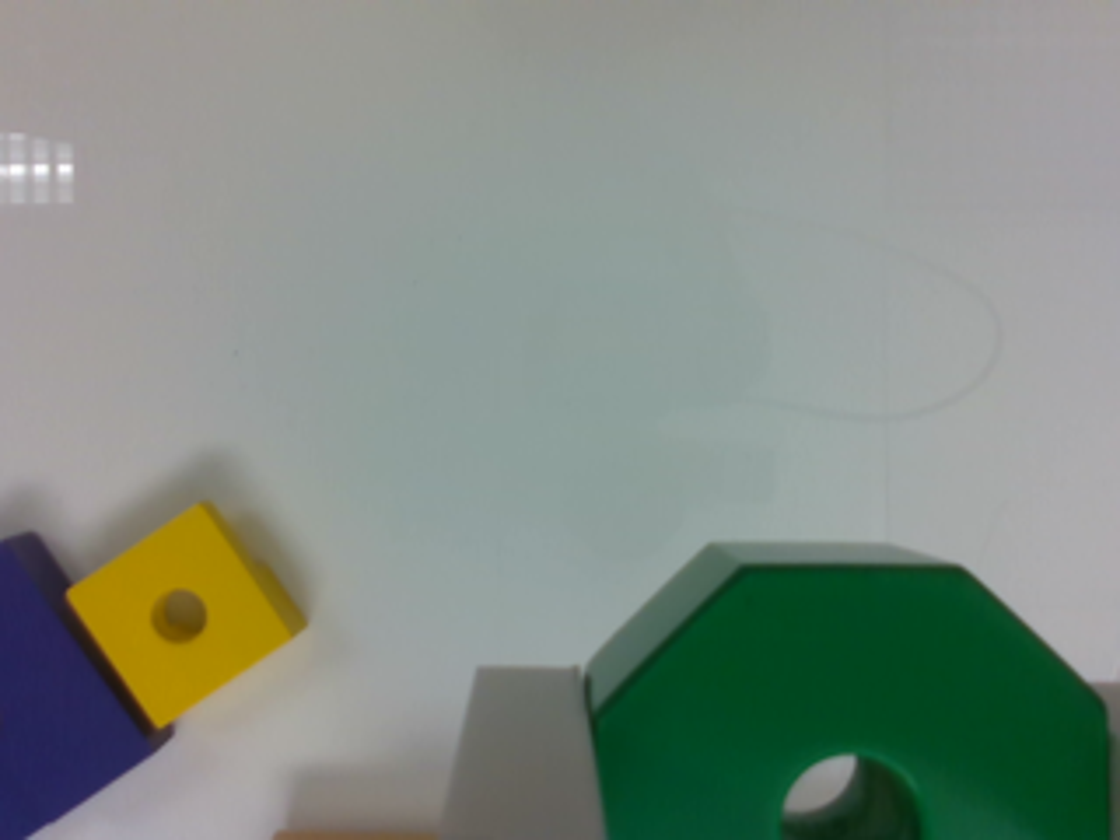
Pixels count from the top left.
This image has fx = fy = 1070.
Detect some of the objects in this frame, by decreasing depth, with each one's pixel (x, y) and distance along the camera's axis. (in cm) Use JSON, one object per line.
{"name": "yellow cube block", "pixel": [180, 614], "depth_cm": 33.7}
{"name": "blue block", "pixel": [68, 726], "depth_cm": 32.4}

